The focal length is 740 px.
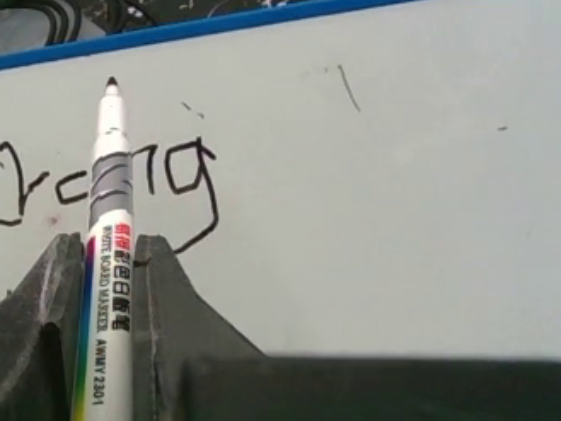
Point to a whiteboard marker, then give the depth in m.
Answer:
(106, 196), 0.156 m

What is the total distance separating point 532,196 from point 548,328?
0.048 m

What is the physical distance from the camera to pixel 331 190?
0.918 ft

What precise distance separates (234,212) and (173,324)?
7.53 inches

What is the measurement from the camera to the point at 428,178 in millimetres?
275

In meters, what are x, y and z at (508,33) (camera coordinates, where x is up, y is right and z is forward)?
(0.060, 0.075, 0.260)

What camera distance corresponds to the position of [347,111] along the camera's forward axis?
272 mm

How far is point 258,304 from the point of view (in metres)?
0.292

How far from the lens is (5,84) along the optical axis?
0.278 meters

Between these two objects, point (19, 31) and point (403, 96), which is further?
point (19, 31)

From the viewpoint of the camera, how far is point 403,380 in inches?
1.40

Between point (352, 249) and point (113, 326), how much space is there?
0.599 ft

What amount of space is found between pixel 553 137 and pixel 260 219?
0.104 m

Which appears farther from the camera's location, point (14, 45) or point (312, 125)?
point (14, 45)

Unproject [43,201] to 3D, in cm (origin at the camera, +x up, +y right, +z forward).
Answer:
(0.3, -9.6, 28.8)

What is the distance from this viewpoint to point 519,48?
0.261 m

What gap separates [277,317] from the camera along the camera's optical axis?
0.960 feet

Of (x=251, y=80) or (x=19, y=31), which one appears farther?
(x=19, y=31)
